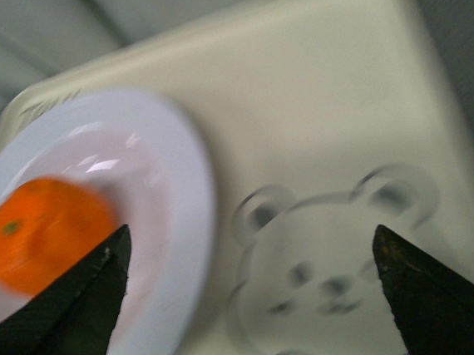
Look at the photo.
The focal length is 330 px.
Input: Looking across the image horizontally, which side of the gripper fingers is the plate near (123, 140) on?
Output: left
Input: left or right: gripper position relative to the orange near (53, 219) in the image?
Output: right
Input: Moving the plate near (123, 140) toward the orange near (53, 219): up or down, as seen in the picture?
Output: down
